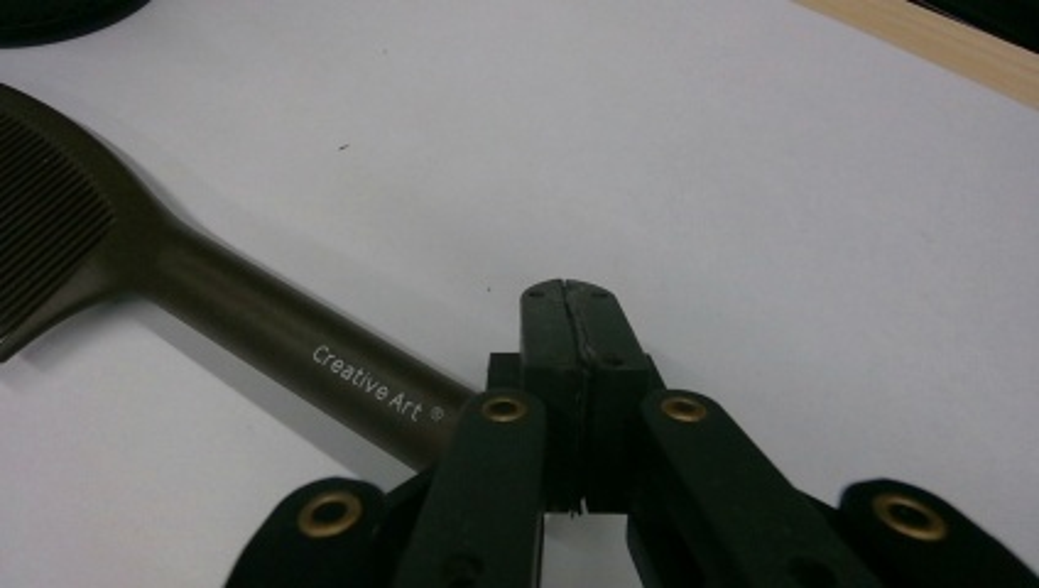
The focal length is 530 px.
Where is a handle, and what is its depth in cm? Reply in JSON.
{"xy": [344, 371], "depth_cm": 10.4}
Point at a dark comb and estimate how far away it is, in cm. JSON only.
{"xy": [96, 241], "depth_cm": 12.3}
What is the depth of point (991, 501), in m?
0.12
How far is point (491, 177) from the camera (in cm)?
15.6
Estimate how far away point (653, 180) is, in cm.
16.2
